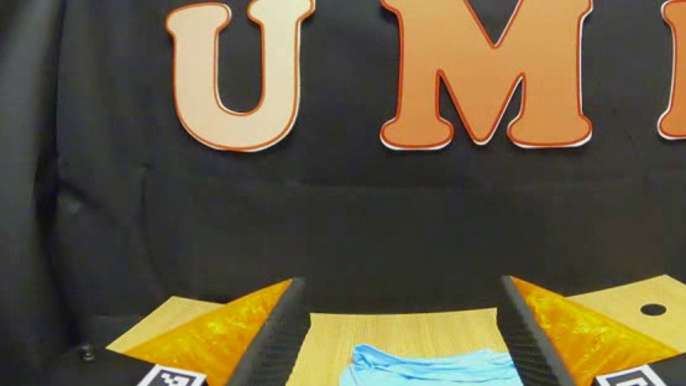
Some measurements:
Tell me the distance from the viewpoint to the spot at pixel x=197, y=286.
(A) 83.4 centimeters (B) 171.7 centimeters
(A)

distance camera the spot at pixel x=155, y=333
(A) 68.4 centimeters (B) 558.4 centimeters (C) 137.8 centimeters (D) 277.4 centimeters
(A)

Tell me how far into the scene the spot at pixel x=675, y=52 sits, measured from the camera.
(A) 51.5 centimeters (B) 11.3 centimeters (C) 24.1 centimeters
(A)

Compute the norm of the vector from the spot at pixel x=197, y=286 to the spot at pixel x=155, y=333.
(A) 17.8 centimeters (B) 175.9 centimeters (C) 82.0 centimeters (D) 38.2 centimeters
(A)

Which is further into the scene, the spot at pixel x=324, y=157 or the spot at pixel x=544, y=348?
(A) the spot at pixel x=544, y=348 (B) the spot at pixel x=324, y=157
(B)

